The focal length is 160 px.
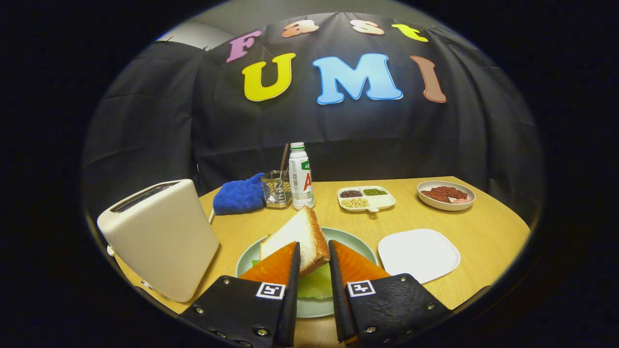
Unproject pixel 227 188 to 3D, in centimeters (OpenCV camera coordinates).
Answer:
(-28.0, 3.2, 45.7)

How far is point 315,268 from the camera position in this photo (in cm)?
11.0

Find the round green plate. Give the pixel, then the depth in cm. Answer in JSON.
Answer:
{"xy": [355, 240], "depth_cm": 24.2}

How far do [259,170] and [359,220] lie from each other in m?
0.565

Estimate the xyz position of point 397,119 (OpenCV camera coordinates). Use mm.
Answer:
(332, -280, 527)

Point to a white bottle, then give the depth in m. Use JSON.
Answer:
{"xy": [301, 176], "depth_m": 0.406}

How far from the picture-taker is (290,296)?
6.1 centimetres

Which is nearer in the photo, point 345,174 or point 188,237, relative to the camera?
point 188,237

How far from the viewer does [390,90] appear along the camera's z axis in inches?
19.25

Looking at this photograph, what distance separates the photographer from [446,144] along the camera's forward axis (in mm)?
511

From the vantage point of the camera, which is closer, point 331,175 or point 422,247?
point 422,247

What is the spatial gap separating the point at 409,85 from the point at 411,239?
0.666 m

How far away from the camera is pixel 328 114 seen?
1.931ft

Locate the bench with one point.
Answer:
(483, 217)

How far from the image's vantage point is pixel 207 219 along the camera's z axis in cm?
23.0

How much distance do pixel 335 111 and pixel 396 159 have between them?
0.334 m

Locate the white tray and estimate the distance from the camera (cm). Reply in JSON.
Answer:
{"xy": [418, 253], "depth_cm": 19.6}

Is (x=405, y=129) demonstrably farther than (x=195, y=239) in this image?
Yes

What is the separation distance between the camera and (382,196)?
0.432 metres

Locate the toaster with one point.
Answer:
(159, 237)

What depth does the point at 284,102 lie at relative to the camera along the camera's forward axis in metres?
0.623

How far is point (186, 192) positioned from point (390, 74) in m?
0.793
